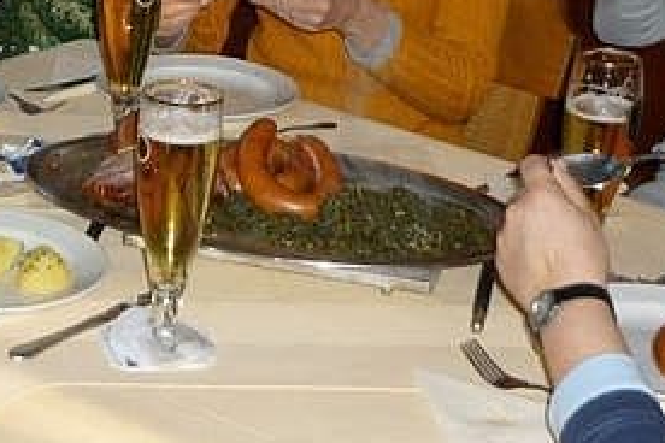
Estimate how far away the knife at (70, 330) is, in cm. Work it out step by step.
Opposite edges: (10, 358), (148, 299)
Actual span across the line of sight ~ 13.5 cm
Apparent span = sqrt((148 - 10)**2 + (358 - 299)**2) = 150 px
Focal length ~ 1770 px
Depth = focal length * actual span / apparent span = 1770 * 13.5 / 150 = 159.3 cm
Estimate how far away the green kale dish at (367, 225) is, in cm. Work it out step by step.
Opposite edges: (211, 214), (494, 234)
Actual span across the line of sight ~ 29.2 cm
Apparent span = sqrt((494 - 211)**2 + (234 - 214)**2) = 284 px
Depth = focal length * actual span / apparent span = 1770 * 29.2 / 284 = 182.0 cm
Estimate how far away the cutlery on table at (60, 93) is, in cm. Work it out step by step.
Opposite edges: (12, 102), (99, 82)
Actual span across the line of sight ~ 11.4 cm
Apparent span = sqrt((99 - 12)**2 + (102 - 82)**2) = 89 px
Depth = focal length * actual span / apparent span = 1770 * 11.4 / 89 = 226.7 cm
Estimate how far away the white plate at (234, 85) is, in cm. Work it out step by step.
Opposite edges: (148, 66), (290, 105)
Actual span across the line of sight ~ 19.5 cm
Apparent span = sqrt((290 - 148)**2 + (105 - 66)**2) = 147 px
Depth = focal length * actual span / apparent span = 1770 * 19.5 / 147 = 234.8 cm
